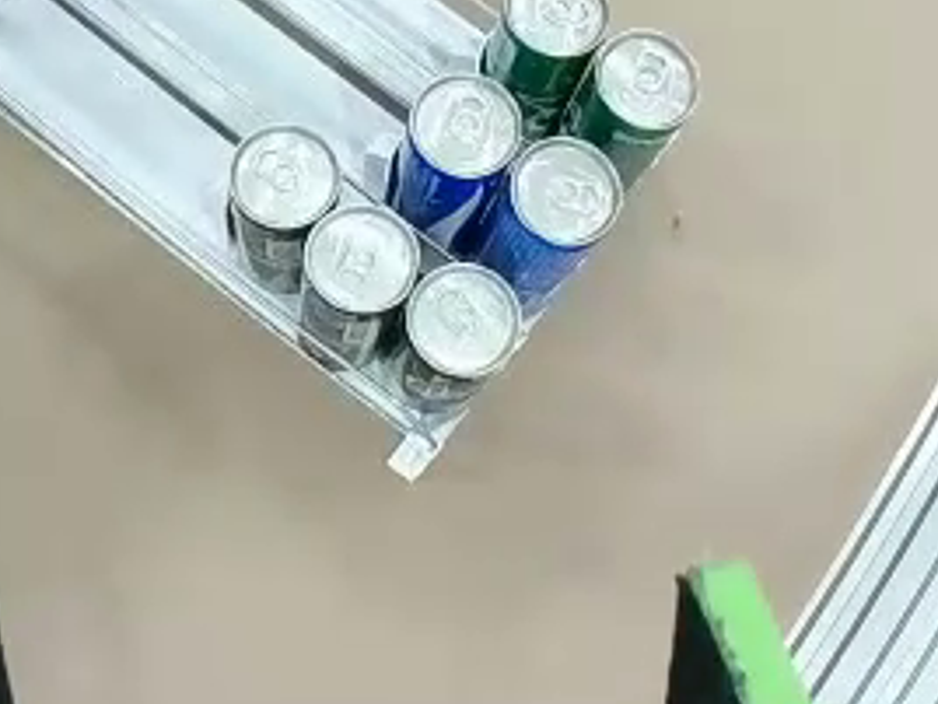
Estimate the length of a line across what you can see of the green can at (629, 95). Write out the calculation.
True span ≈ 4.9 cm
Opposite edges: (592, 66), (675, 131)
Apparent span = sqrt((675 - 592)^2 + (131 - 66)^2) = 105 px
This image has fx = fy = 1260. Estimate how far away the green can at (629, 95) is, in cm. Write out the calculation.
Distance = focal length * true span / apparent span = 1260 * 4.9 / 105 = 58.8 cm
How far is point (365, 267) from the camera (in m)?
0.560
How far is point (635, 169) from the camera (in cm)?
62.6
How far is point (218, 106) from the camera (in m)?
0.708
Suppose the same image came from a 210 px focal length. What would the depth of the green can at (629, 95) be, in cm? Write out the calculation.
Distance = focal length * true span / apparent span = 210 * 4.9 / 105 = 9.8 cm
